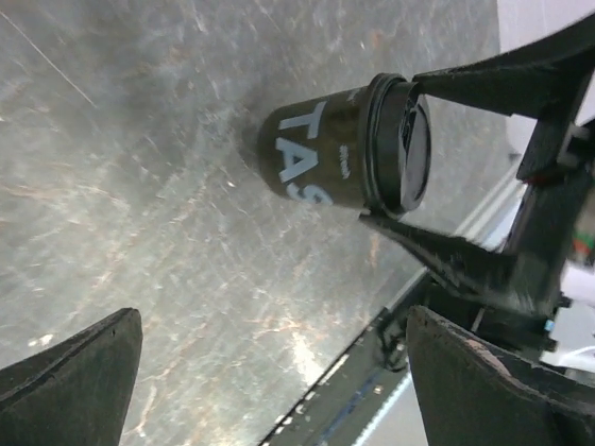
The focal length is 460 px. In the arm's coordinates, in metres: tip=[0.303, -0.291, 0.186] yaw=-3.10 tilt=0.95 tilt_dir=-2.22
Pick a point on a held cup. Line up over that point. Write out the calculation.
Held cup: pixel (319, 149)
Going straight down, the gripper lands at: (80, 245)
Offset right in the image ≈ 0.121 m
Offset up in the image ≈ 0.056 m
Image right, in the arm's axes = (cos(yaw), sin(yaw)) = (cos(-3.10), sin(-3.10)) = (-0.999, -0.042)
Image up, in the arm's axes = (-sin(yaw), cos(yaw)) = (0.042, -0.999)
Move = offset right · image right + offset up · image up = 0.121 · (-0.999, -0.042) + 0.056 · (0.042, -0.999) = (-0.119, -0.061) m
New position = tip + move = (0.303, -0.291) + (-0.119, -0.061) = (0.184, -0.352) m
Length of the move = √((-0.119)² + (-0.061)²) = 0.134 m
Lined up to begin with (within 0.02 m)? 0.134 ≥ 0.02, so no
